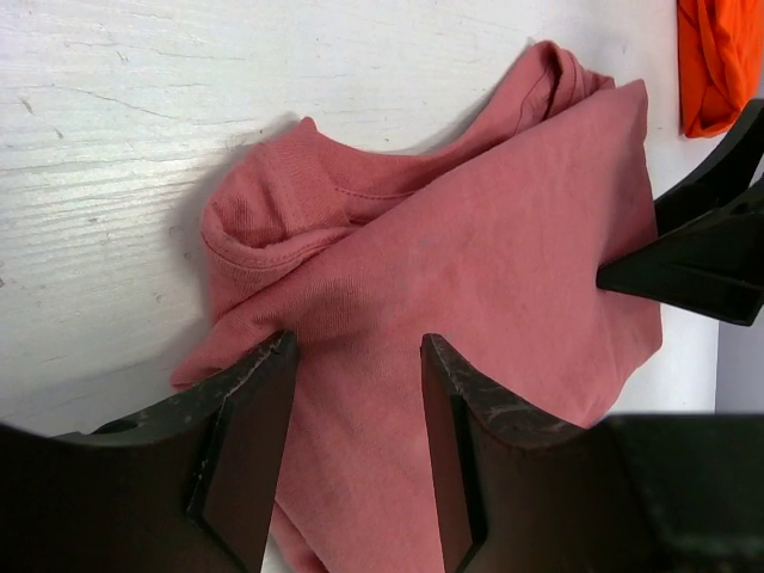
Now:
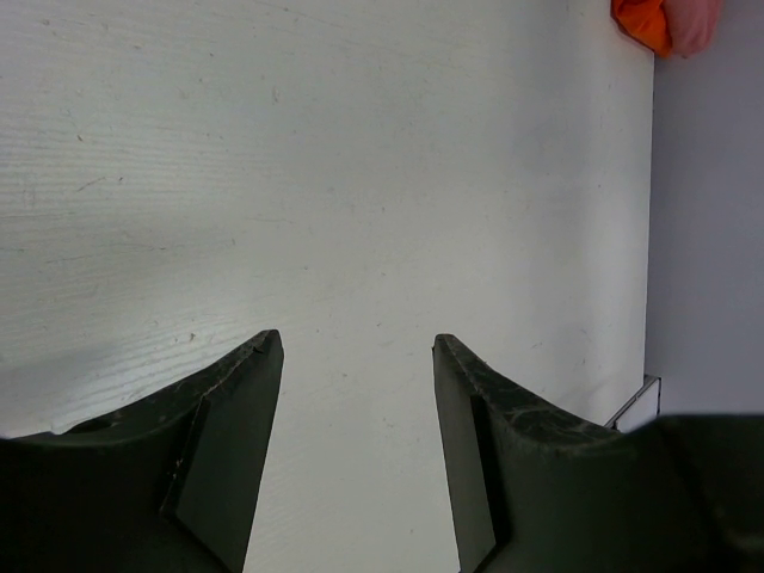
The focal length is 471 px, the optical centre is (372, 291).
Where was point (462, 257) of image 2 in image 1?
hidden
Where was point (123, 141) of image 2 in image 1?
out of view
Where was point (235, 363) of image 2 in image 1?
on the gripper
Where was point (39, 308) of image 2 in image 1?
out of view
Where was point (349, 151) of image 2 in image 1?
hidden
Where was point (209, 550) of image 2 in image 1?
on the gripper
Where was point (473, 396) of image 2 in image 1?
on the gripper
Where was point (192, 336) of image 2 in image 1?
out of view
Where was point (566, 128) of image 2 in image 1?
hidden
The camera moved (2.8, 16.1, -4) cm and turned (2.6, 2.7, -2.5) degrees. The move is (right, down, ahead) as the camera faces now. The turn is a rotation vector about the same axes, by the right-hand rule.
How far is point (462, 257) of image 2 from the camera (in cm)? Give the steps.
Same point in image 1: hidden, so can't triangulate
Depth by eye ≈ 34.2 cm
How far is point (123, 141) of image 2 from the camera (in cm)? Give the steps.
Same point in image 1: out of view, so can't triangulate
Depth by eye ≈ 17.6 cm
